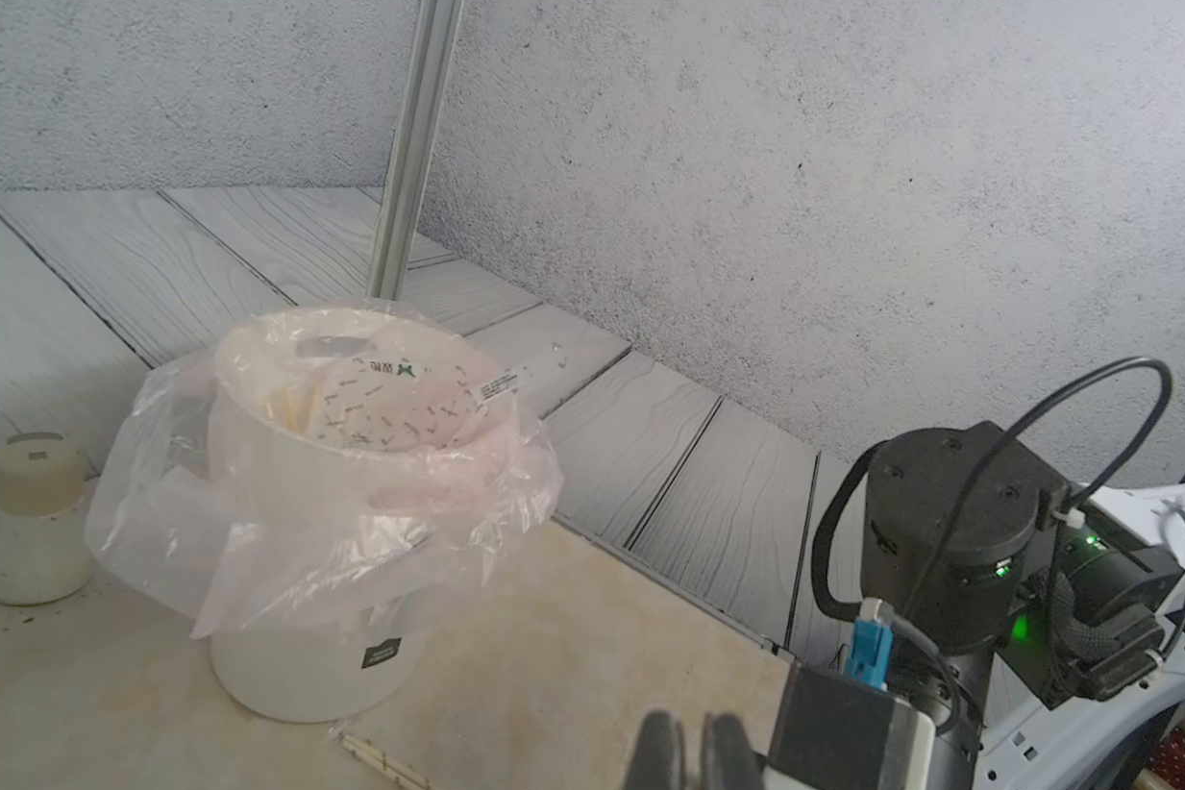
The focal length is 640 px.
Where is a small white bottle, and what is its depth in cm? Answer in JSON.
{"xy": [32, 539], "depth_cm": 45.4}
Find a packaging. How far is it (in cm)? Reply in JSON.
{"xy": [327, 475], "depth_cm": 37.5}
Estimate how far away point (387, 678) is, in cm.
50.0
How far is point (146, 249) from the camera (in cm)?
56.5
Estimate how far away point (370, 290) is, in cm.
82.6
